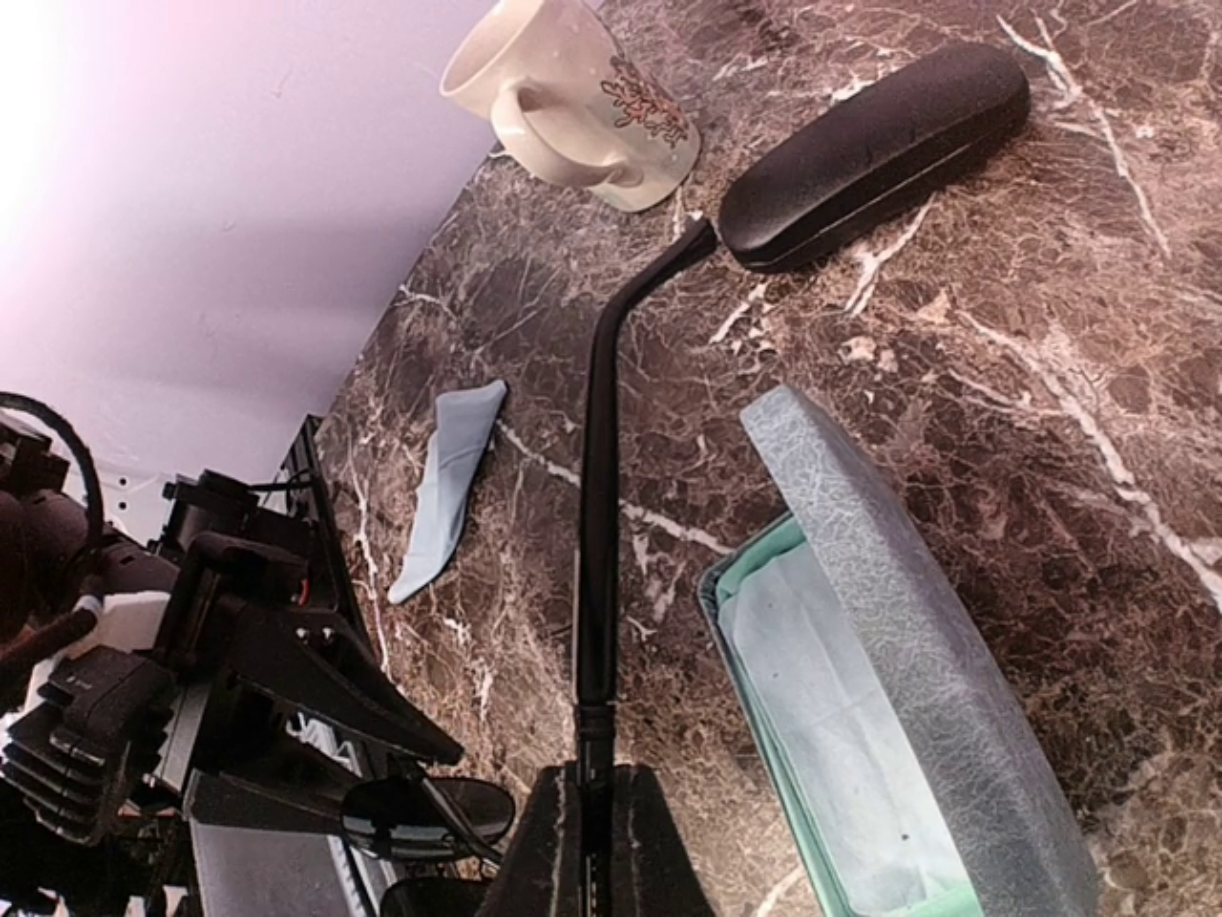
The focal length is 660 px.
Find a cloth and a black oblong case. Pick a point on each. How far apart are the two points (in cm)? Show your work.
Cloth: at (468, 411), depth ≈ 41.9 cm
Black oblong case: at (919, 128), depth ≈ 21.8 cm
Offset in the image plane ≈ 23.4 cm
Depth offset = 41.9 − 21.8 = 20.1 cm
Total distance = √(offset in the image plane² + depth offset²) = √(23.4² + 20.1²) = 30.8 cm
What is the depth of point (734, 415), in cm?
28.5
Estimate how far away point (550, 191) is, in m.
0.480
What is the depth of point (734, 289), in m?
0.310
